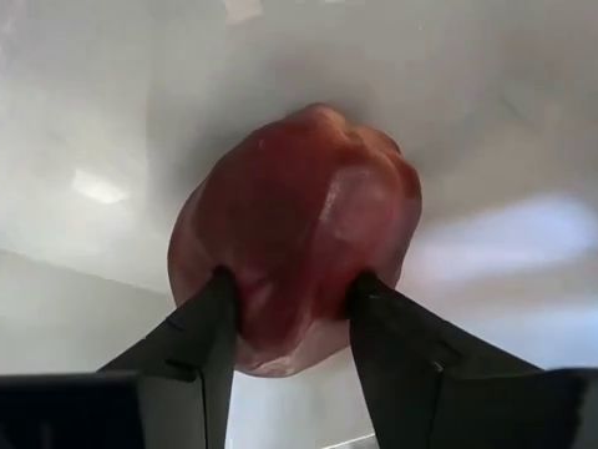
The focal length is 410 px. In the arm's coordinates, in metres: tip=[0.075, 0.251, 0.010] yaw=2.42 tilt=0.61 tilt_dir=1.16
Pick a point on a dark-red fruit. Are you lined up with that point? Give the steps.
Dark-red fruit: pixel (297, 212)
Spot straight below the gripper: (300, 294)
Gap right in the picture ≈ -0.001 m
Gap up in the picture ≈ 0.027 m
Picture right, in the arm's axes = (cos(yaw), sin(yaw)) = (cos(2.42), sin(2.42)) = (-0.751, 0.661)
Picture up, in the arm's axes = (-sin(yaw), cos(yaw)) = (-0.661, -0.751)
Move = gap right · picture right + gap up · picture up = -0.001 · (-0.751, 0.661) + 0.027 · (-0.661, -0.751) = (-0.017, -0.021) m
Target = tip + move = (0.075, 0.251) + (-0.017, -0.021) = (0.058, 0.230) m
Length of the move = √((-0.017)² + (-0.021)²) = 0.027 m
Lined up (within 0.02 m)? 0.027 ≥ 0.02, so no
